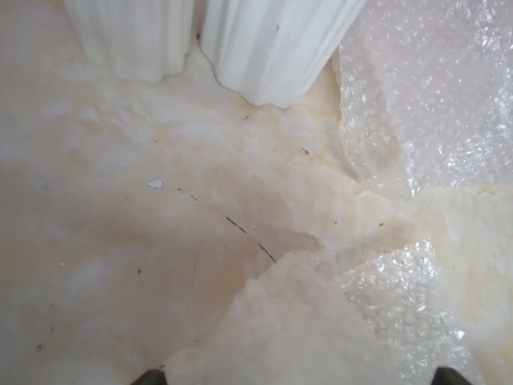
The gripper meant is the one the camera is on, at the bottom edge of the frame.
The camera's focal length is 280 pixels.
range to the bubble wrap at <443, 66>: 18.6 centimetres
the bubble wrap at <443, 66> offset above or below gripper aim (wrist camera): up 9.2 centimetres
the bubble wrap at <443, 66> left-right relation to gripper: right
